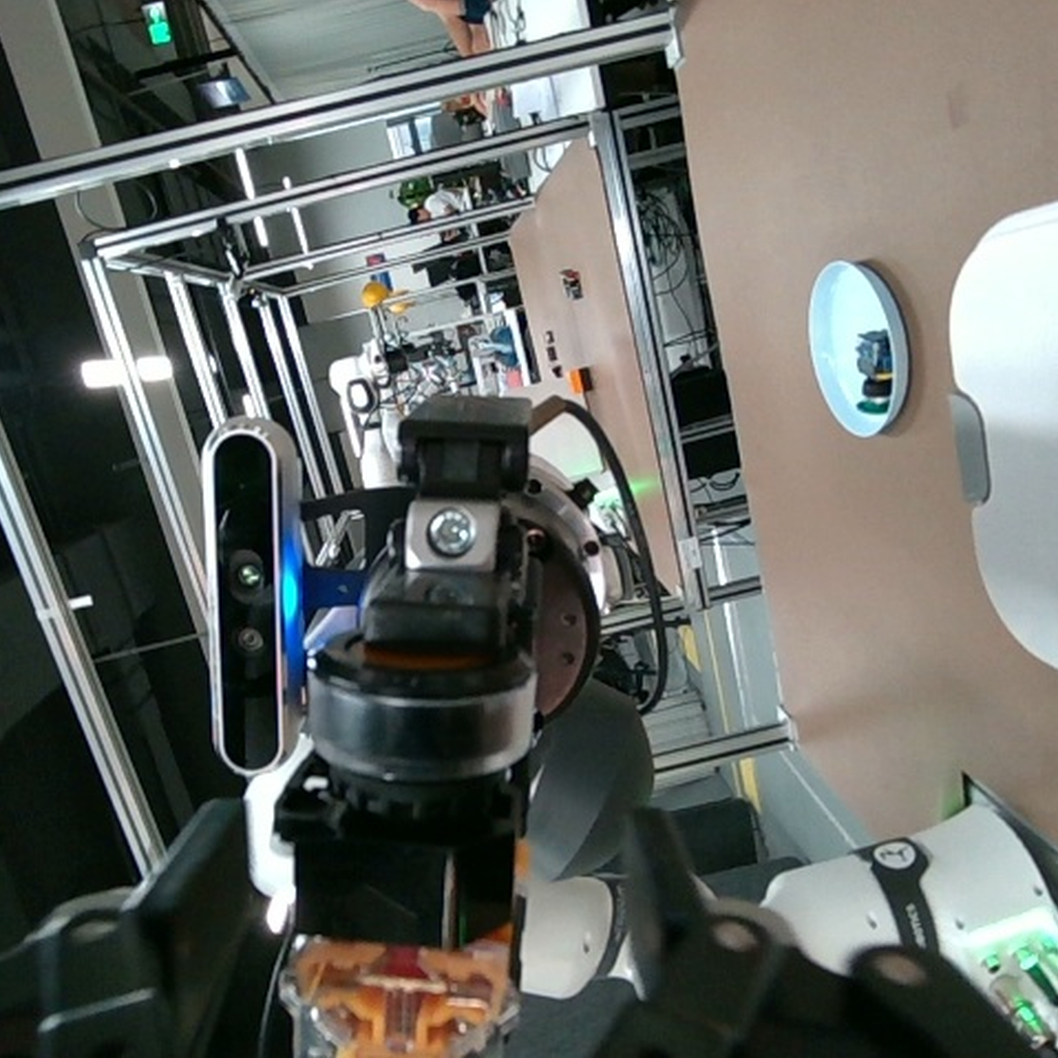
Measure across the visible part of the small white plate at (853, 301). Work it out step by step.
Real size ≈ 17.9 cm
Opposite edges: (847, 262), (872, 436)
Size in pixels = √((872 − 847)² + (436 − 262)²) = 176 px
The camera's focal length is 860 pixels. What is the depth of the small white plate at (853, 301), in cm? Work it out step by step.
Depth = focal length × real size ÷ size in pixels = 860 × 17.9 ÷ 176 = 87.5 cm
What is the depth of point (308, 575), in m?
0.275
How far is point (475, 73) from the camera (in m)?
1.225
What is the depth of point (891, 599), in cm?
96.7
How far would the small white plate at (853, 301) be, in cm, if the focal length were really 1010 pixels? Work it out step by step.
Depth = focal length × real size ÷ size in pixels = 1010 × 17.9 ÷ 176 = 102.7 cm
